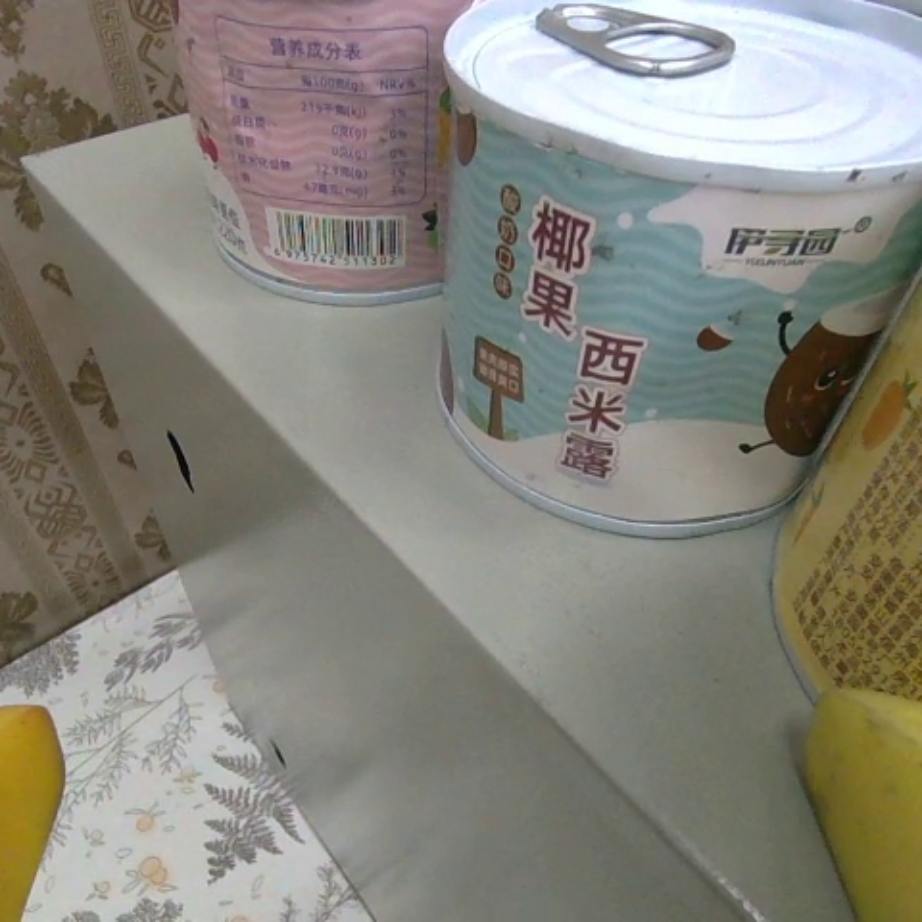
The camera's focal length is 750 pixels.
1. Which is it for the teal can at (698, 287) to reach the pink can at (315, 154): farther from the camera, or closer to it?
farther
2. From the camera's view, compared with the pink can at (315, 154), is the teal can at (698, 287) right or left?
right
